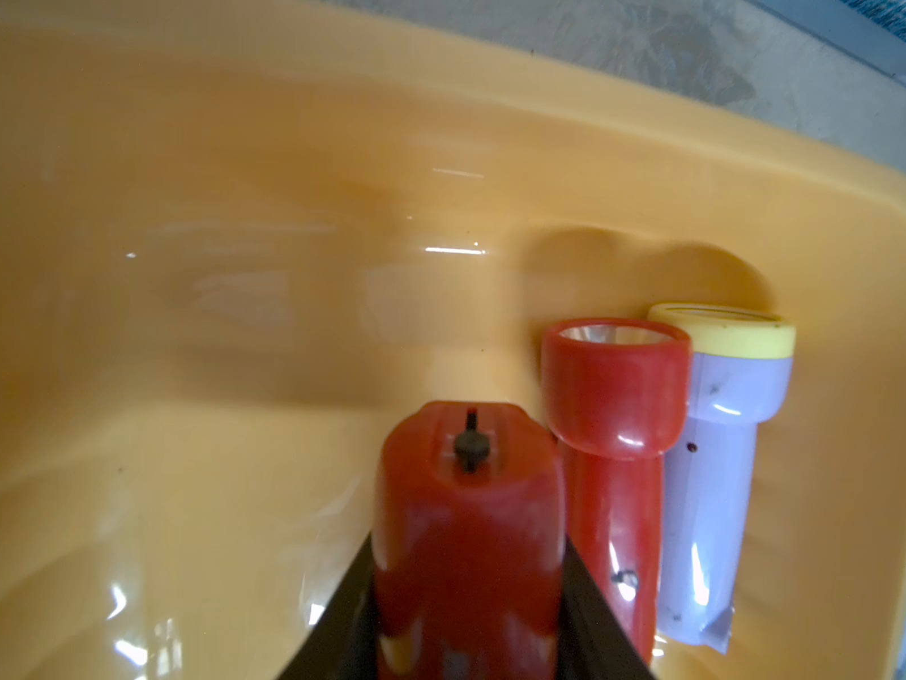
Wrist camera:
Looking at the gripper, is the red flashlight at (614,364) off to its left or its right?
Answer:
Right
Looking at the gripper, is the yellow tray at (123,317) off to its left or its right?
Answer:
Left
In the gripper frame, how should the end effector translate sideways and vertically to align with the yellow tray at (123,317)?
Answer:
3.4 inches to the left and 1.9 inches up
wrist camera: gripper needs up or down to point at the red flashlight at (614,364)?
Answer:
Up
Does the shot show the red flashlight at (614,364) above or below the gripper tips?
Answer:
Above
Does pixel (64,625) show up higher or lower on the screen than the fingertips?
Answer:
Lower
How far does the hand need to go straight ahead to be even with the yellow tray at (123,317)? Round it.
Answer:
1 inch
